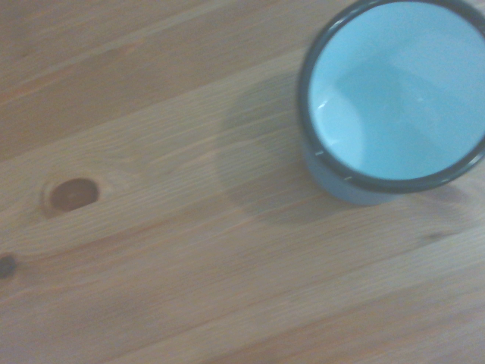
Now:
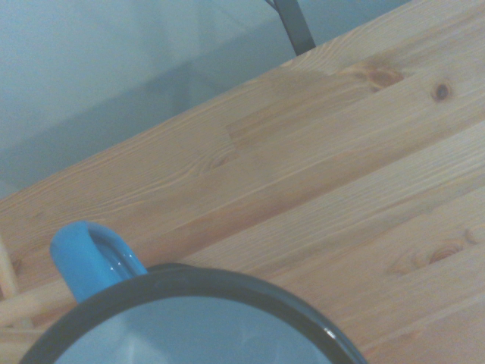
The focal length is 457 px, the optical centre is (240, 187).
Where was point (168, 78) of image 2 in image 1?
out of view
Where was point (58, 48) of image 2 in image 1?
out of view
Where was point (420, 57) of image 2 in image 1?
out of view
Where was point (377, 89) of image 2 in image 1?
out of view
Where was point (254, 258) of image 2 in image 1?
out of view
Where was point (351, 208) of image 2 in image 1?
out of view
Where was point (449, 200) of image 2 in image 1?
out of view
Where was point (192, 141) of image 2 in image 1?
out of view
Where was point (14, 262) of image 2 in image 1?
out of view
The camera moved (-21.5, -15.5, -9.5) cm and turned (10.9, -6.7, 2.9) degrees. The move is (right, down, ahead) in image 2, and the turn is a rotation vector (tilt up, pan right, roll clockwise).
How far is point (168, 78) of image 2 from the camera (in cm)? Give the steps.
In image 1: out of view, so can't triangulate
Estimated depth ≈ 89.8 cm
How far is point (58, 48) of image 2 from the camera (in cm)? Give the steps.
In image 1: out of view, so can't triangulate
Estimated depth ≈ 74.7 cm
